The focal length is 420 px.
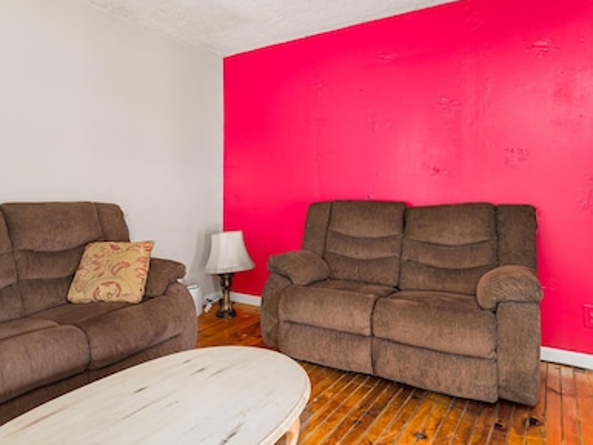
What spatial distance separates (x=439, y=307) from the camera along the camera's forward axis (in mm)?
2370

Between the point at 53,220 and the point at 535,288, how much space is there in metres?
2.65

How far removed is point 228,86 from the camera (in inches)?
160

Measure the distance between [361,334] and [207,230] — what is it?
2.01 meters

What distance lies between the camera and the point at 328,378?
8.49 feet

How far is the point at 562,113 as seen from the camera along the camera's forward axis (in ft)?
8.95

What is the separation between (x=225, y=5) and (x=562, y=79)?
2.28m

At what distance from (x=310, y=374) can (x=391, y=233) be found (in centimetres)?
108

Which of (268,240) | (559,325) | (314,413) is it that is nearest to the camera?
(314,413)

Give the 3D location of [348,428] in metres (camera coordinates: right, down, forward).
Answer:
(0.23, 0.93, 2.05)

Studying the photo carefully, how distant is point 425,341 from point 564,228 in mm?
1246

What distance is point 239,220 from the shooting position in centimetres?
410

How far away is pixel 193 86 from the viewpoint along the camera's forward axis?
3738 mm

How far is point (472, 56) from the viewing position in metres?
2.94

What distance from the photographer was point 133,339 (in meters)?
2.12

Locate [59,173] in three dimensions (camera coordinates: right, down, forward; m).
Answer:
(-1.61, -0.34, 2.73)

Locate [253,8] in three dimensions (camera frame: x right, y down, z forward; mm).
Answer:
(-322, -1586, 2980)

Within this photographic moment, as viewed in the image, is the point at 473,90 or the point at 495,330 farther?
the point at 473,90

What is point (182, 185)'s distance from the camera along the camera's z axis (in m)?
3.69

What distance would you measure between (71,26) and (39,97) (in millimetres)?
569

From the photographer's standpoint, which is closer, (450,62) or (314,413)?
(314,413)

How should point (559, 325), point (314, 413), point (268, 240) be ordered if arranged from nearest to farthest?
point (314, 413) → point (559, 325) → point (268, 240)
